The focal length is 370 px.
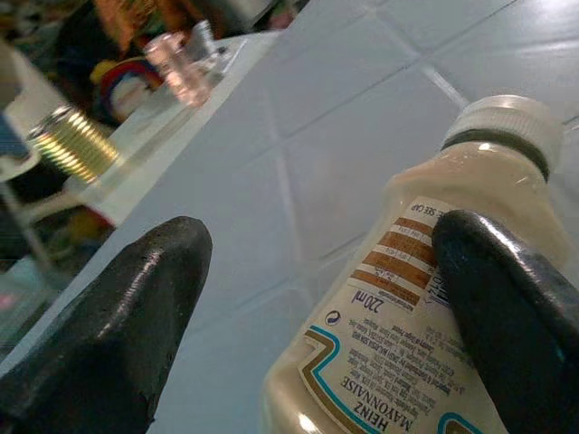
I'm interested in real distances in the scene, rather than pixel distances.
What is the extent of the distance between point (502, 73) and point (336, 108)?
96 millimetres

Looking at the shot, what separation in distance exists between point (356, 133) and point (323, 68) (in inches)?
3.57

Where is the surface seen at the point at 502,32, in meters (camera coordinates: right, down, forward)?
(0.128, -0.110, 0.219)

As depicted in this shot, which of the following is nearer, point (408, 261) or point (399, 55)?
point (408, 261)

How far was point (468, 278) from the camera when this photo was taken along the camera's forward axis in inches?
3.30

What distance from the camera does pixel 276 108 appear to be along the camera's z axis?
27.4cm

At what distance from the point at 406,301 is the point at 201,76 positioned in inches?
40.43

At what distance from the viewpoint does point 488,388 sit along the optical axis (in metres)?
0.079

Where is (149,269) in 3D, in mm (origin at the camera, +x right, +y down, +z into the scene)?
(-27, 11, 70)

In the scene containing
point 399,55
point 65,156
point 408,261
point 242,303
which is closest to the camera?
point 408,261

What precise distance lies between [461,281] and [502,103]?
73 millimetres

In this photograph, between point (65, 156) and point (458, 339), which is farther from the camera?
point (65, 156)

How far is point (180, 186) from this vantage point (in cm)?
26.3

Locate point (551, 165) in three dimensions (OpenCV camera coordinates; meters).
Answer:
(0.082, -0.016, 0.115)

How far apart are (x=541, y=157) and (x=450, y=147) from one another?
0.086 ft

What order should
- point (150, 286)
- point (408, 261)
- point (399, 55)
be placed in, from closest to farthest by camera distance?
point (150, 286), point (408, 261), point (399, 55)

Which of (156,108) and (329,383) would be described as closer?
(329,383)

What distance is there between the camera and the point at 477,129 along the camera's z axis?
121mm

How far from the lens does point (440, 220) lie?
0.322 feet

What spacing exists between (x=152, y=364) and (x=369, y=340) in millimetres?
50

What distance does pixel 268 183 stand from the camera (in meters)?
0.224

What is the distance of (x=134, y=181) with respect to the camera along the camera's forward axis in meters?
0.932

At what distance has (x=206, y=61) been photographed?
3.550 feet
